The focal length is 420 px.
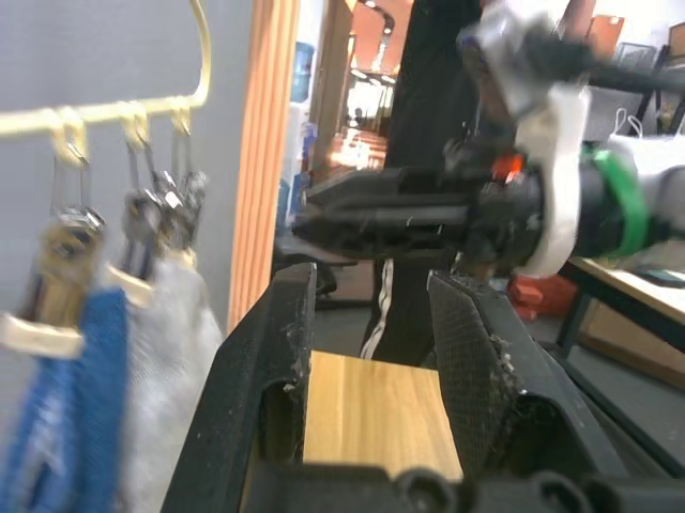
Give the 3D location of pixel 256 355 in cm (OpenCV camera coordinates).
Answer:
(-1.4, 1.6, 6.8)

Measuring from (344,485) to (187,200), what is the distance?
0.163m

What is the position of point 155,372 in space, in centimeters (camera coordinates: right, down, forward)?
(-7.4, 4.7, 16.7)

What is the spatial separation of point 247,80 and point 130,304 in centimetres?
38.8

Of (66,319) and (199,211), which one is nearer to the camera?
(66,319)

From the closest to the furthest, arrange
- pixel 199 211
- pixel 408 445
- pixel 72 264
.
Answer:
pixel 72 264, pixel 199 211, pixel 408 445

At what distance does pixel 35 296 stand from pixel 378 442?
377 mm

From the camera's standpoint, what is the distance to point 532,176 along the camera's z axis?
174 mm

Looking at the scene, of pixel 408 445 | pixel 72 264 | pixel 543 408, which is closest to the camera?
pixel 543 408

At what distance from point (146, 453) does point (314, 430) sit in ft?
1.046

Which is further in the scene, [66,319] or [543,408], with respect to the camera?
[66,319]

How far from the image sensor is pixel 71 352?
137mm

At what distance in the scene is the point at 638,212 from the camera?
0.186m

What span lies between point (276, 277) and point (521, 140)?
135 millimetres

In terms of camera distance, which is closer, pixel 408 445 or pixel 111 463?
pixel 111 463

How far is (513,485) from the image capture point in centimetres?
4.8

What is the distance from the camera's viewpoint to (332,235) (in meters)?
0.173

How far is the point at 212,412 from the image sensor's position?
0.199 feet

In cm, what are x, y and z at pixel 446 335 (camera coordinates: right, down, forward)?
(2.2, 1.7, 8.9)

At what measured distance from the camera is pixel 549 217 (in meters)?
0.172

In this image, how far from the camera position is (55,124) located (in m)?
0.153

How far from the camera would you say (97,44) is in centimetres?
38.1

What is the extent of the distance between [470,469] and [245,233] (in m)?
0.483
